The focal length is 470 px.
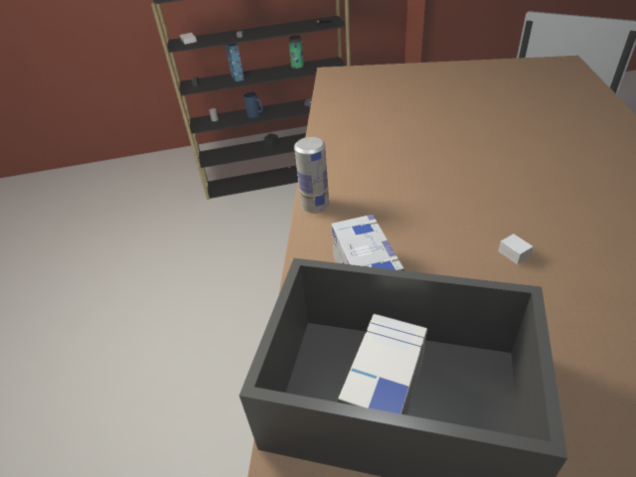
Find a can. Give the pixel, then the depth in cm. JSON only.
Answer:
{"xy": [312, 174], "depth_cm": 80.7}

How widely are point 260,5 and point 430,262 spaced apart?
2320mm

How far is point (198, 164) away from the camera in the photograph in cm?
240.3

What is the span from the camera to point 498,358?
0.606 metres

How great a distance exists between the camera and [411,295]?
0.583 m

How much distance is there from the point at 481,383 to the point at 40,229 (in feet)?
8.303

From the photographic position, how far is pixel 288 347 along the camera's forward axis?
58.2 centimetres

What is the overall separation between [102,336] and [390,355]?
1.676 m

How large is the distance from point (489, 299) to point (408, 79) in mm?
892

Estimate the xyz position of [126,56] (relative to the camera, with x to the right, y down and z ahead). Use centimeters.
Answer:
(-106.8, -101.8, 260.1)

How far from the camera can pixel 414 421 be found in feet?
1.408

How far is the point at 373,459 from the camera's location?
19.14 inches

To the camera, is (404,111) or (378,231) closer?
(378,231)

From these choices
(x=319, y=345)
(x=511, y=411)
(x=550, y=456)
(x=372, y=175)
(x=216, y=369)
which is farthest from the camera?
(x=216, y=369)

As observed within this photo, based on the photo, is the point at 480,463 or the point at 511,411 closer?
the point at 480,463

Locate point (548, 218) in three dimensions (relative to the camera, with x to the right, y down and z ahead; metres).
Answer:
(0.400, -0.035, 0.811)

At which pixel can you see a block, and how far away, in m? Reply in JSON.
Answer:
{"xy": [515, 248], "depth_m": 0.727}

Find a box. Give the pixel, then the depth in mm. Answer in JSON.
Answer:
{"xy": [386, 367], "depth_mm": 527}

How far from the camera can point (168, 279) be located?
2.108 metres

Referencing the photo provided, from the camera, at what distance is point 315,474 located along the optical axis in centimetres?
51.6
